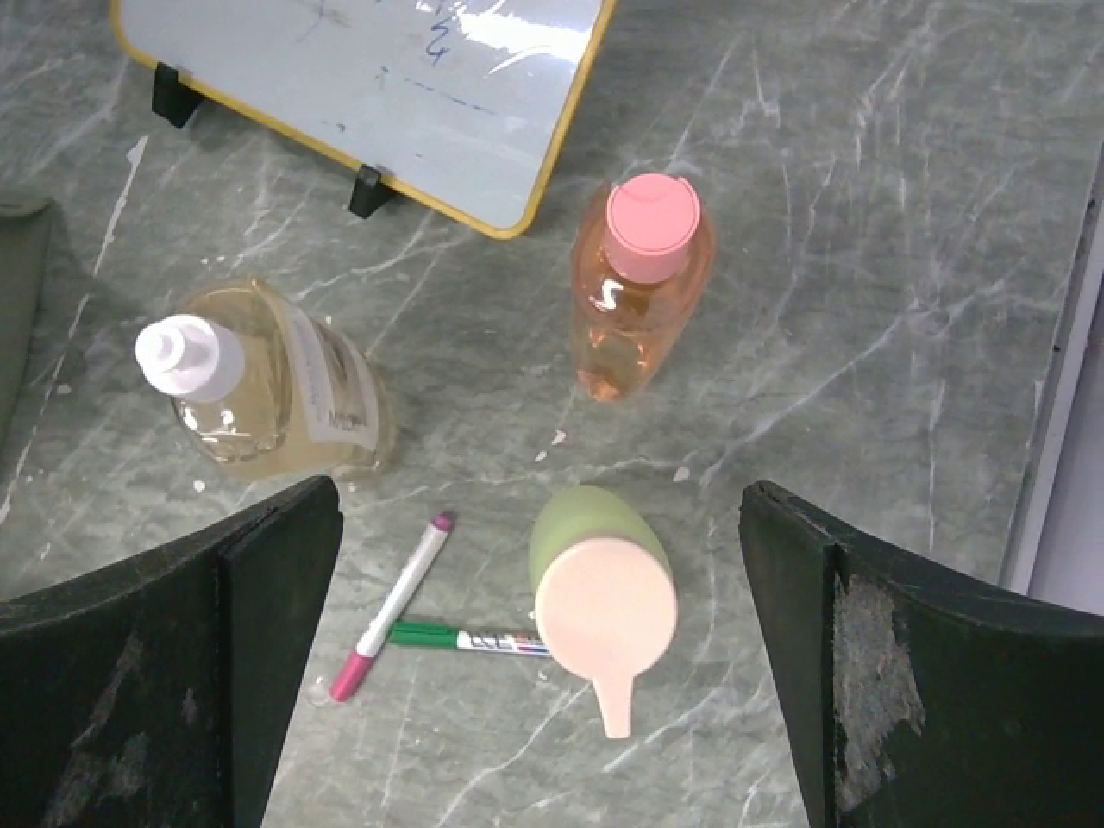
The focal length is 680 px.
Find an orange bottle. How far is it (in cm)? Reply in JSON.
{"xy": [646, 245], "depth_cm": 22.0}
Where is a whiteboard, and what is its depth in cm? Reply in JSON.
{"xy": [451, 95], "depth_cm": 38.3}
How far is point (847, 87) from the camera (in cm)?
43.6
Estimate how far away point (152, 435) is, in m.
0.43
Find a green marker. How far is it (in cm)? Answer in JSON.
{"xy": [404, 633], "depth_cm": 39.7}
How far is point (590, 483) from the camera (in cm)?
41.2
